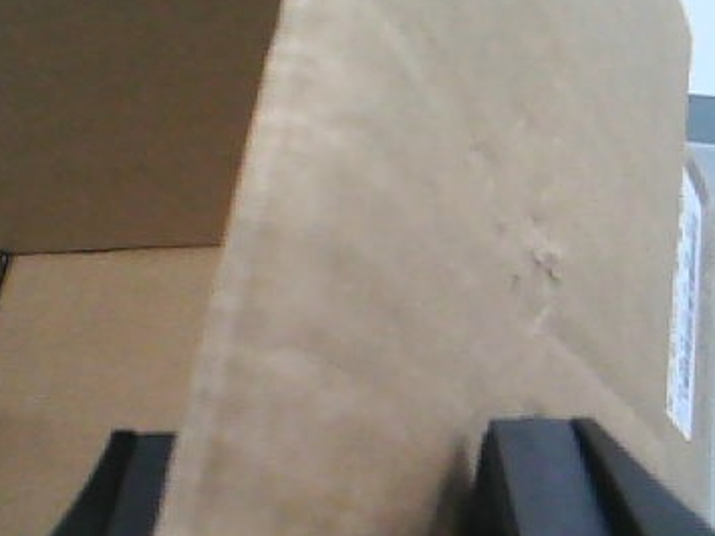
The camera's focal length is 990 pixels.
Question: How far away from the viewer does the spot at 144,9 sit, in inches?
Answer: The depth is 9.4 inches.

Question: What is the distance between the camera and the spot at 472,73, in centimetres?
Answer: 11.4 centimetres or so.

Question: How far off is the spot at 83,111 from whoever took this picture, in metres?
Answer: Somewhere near 0.295 metres.

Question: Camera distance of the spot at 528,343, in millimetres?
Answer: Approximately 132 millimetres.

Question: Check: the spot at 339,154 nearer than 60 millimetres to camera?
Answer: no

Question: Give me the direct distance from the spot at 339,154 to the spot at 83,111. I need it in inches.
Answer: Around 8.8 inches, point to point.

